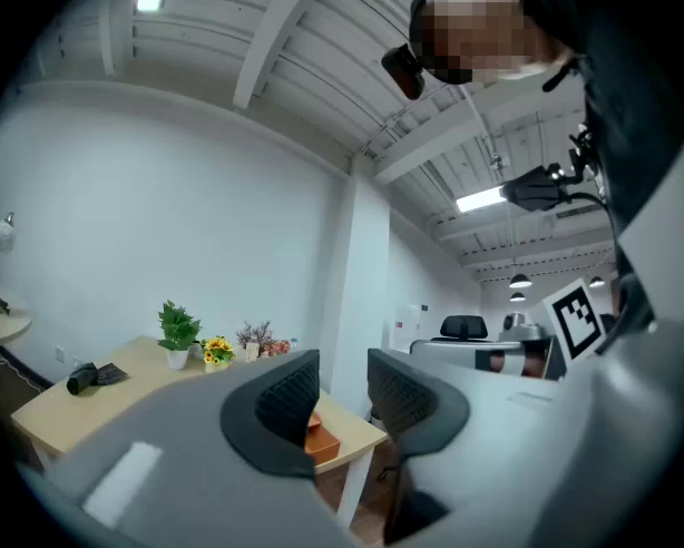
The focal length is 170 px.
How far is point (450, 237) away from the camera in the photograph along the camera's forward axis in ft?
8.963

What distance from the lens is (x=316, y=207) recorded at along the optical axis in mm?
1475

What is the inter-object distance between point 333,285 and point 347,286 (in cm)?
14.0

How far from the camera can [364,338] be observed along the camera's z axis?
1357 millimetres

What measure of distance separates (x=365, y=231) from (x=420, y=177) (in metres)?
1.285

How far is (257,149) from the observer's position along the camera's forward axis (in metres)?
1.155

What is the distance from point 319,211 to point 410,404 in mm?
1584

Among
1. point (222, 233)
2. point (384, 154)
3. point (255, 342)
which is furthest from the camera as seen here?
point (384, 154)

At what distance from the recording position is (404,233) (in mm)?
2311

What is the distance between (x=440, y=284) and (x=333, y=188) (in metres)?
2.592

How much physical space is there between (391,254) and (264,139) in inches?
73.35

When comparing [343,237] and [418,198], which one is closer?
[343,237]

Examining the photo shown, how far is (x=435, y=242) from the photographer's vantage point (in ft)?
9.240

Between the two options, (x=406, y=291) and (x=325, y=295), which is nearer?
(x=325, y=295)

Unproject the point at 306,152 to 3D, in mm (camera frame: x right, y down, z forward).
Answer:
(-333, -1155, 1365)

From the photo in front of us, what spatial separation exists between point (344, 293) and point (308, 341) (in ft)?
1.648

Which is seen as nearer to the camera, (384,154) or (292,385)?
(292,385)

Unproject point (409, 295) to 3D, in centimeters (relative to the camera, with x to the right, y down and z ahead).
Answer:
(95.2, 30.9, 226.4)

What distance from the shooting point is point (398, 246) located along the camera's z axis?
7.153 feet

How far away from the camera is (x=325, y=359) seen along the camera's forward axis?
1238 millimetres

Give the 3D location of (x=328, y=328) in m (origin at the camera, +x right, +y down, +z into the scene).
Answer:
(-0.113, 0.436, 1.312)

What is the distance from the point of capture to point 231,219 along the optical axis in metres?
1.047

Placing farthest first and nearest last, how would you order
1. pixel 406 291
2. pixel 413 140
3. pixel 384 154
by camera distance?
pixel 406 291 → pixel 384 154 → pixel 413 140
